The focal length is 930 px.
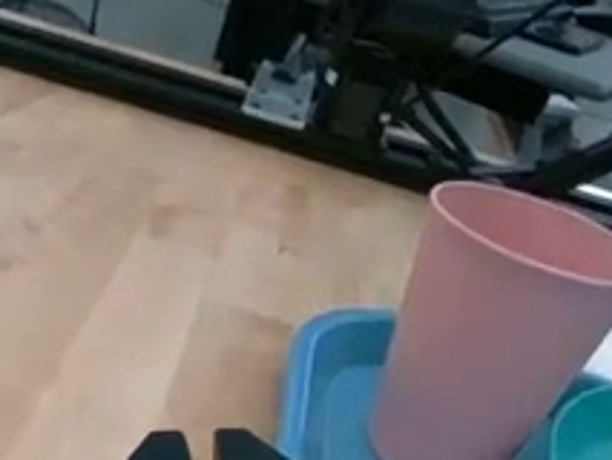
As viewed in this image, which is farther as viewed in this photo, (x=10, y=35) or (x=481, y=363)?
(x=10, y=35)

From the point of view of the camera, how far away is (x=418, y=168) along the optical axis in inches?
30.64

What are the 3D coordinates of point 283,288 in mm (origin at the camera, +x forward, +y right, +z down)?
(542, -15, 34)

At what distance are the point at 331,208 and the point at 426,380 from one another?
325 millimetres

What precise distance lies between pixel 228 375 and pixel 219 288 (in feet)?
0.29

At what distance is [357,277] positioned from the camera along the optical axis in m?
0.59

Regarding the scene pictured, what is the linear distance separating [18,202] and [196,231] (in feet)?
0.37

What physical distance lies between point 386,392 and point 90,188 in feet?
0.89

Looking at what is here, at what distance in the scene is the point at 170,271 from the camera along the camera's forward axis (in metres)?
0.51

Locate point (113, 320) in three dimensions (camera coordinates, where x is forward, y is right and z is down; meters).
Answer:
(0.445, -0.094, 0.044)

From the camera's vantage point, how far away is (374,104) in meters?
0.77

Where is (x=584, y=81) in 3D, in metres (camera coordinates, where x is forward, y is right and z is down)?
(1.185, 0.312, -0.169)

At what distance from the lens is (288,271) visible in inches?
22.27

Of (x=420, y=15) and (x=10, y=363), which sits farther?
(x=420, y=15)

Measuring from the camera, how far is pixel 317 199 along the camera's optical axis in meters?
0.70

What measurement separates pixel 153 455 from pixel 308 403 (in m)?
0.31

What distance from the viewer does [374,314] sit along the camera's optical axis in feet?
1.59

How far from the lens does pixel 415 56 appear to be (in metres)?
0.75

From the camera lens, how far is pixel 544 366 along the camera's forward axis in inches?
14.42

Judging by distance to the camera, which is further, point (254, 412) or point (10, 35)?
point (10, 35)

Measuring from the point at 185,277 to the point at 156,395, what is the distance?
4.82 inches
